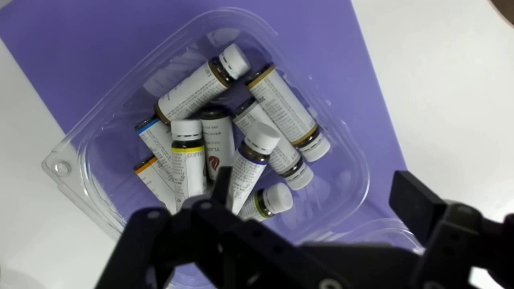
Report the depth value at the lid at (x=233, y=57). [millimeters] 200
Please work out how wide the lid at (x=233, y=57) is. [millimeters] 21
